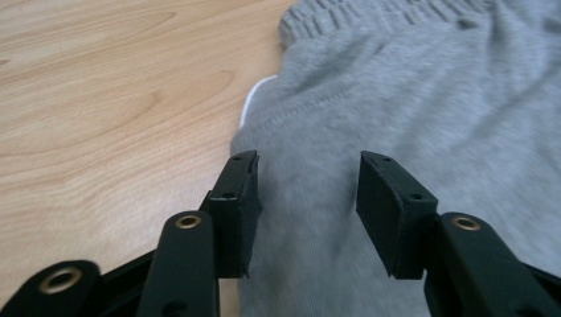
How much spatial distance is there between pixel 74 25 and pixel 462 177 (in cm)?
23.4

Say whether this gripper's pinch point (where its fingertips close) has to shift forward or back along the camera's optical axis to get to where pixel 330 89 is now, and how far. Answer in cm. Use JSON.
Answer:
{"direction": "forward", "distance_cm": 4.1}

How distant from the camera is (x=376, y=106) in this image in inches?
5.84

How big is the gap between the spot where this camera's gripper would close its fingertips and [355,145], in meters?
0.03

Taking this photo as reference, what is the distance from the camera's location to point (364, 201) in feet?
0.31

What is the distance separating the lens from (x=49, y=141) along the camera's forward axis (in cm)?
14.2

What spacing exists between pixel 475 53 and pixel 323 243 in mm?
163

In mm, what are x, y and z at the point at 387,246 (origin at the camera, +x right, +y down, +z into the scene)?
(30, 24, 79)

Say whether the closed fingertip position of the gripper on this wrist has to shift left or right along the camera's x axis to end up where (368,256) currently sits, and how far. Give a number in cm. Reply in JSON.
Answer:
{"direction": "right", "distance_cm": 1.9}

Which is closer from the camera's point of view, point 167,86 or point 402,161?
point 402,161

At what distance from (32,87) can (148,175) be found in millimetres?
90

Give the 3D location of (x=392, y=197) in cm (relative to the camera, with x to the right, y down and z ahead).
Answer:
(3.0, 1.1, 7.6)

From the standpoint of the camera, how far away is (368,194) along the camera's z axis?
9.3cm

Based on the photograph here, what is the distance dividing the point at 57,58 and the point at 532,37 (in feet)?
0.95

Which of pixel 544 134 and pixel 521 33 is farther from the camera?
pixel 521 33

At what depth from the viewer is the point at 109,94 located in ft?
0.51

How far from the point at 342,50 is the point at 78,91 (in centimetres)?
15.0

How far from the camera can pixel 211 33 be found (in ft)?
0.58

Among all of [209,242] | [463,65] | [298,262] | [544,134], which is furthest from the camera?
[463,65]

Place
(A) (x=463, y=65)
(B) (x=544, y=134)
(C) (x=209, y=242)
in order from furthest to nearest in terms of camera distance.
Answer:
(A) (x=463, y=65) > (B) (x=544, y=134) > (C) (x=209, y=242)

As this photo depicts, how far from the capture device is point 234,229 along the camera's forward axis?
0.07 meters

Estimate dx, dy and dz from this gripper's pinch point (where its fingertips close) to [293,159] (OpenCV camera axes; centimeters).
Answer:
(-0.5, -0.6, 0.6)

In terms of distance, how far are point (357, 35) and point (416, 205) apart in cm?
13.7

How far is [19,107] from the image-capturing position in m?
0.15

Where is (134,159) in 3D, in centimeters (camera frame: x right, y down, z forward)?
(-7.0, 0.1, 13.8)

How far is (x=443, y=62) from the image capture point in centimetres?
17.1

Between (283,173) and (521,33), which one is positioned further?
(521,33)
